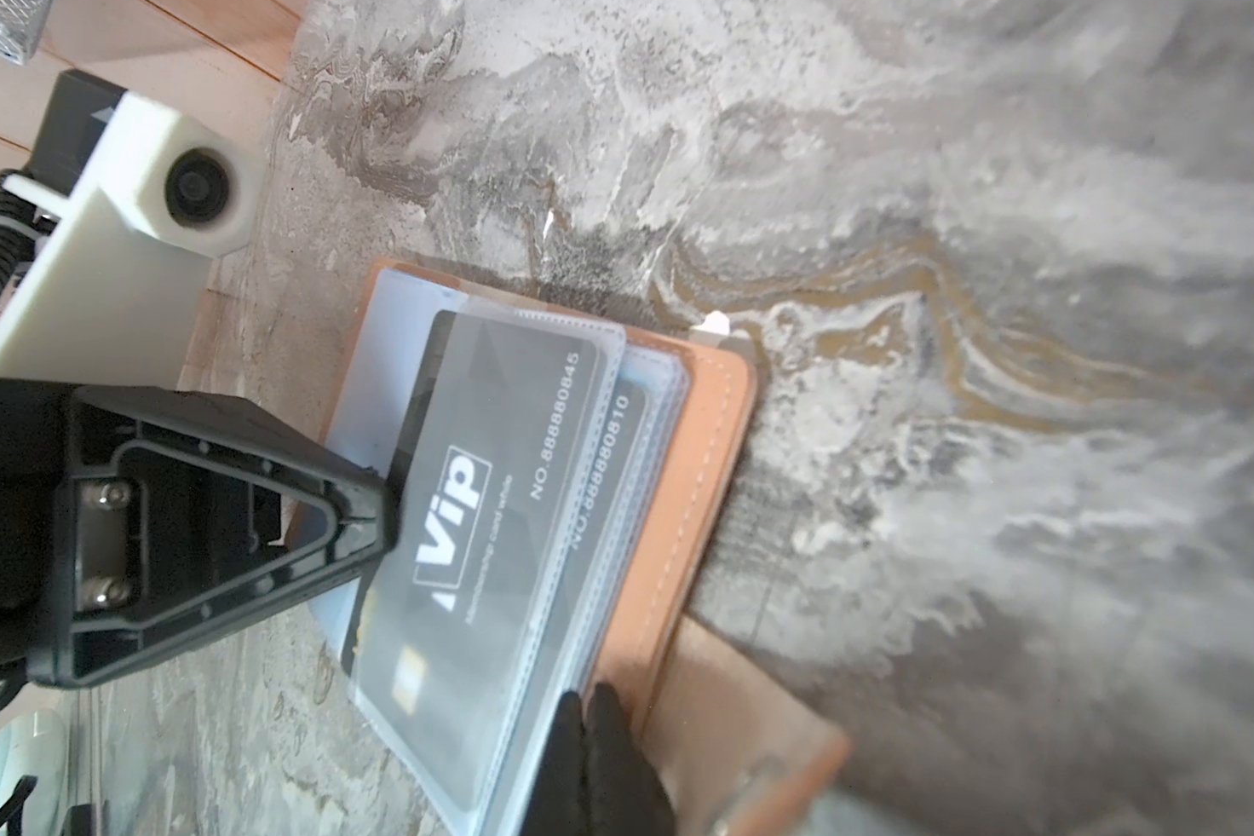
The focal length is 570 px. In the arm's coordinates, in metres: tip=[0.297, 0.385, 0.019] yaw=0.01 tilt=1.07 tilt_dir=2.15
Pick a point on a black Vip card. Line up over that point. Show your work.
Black Vip card: pixel (480, 512)
Where the gripper would land: (617, 714)
Error right in the image: about -0.025 m
Error up in the image: about 0.035 m
Image right, in the arm's axes = (cos(yaw), sin(yaw)) = (cos(0.01), sin(0.01)) = (1.000, 0.010)
Image up, in the arm's axes = (-sin(yaw), cos(yaw)) = (-0.010, 1.000)
Move = error right * image right + error up * image up = -0.025 * (1.000, 0.010) + 0.035 * (-0.010, 1.000) = (-0.025, 0.035) m
New position = tip + move = (0.297, 0.385) + (-0.025, 0.035) = (0.272, 0.420) m
Distance to move = sqrt((-0.025)^2 + 0.035^2) = 0.043 m
Lined up to begin with (within 0.02 m)? 0.043 >= 0.02, so no
